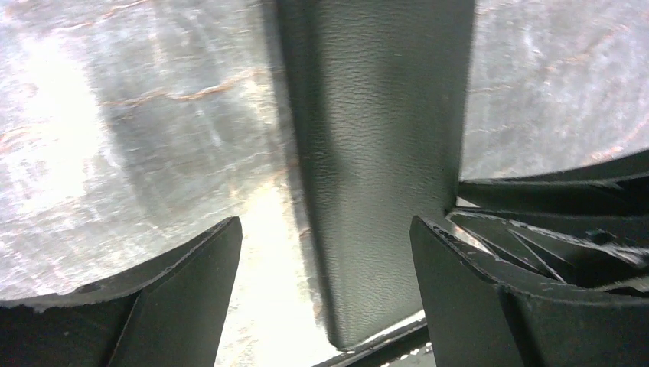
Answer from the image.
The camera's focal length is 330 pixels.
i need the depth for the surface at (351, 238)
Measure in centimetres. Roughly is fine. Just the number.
20
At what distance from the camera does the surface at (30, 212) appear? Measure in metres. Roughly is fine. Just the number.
0.14
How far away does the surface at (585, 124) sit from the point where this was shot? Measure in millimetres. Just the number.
306
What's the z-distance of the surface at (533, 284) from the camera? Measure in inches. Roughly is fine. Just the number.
3
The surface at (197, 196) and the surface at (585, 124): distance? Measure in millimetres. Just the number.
341
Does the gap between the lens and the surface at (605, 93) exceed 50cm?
No.
